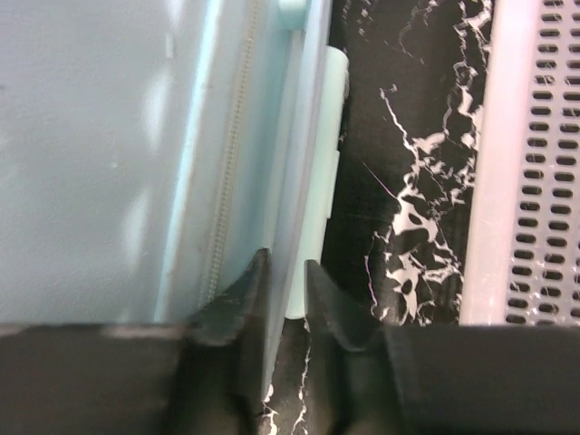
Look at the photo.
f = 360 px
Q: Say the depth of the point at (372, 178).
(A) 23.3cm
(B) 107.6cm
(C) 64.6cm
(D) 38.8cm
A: A
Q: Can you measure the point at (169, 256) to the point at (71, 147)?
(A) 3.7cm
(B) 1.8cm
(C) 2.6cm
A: A
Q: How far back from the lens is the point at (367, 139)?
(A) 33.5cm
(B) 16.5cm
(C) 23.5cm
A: C
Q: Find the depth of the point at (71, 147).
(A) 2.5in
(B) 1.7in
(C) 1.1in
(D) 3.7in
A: A
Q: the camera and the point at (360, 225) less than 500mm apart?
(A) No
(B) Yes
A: B
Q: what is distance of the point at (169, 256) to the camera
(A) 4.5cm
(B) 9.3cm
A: B
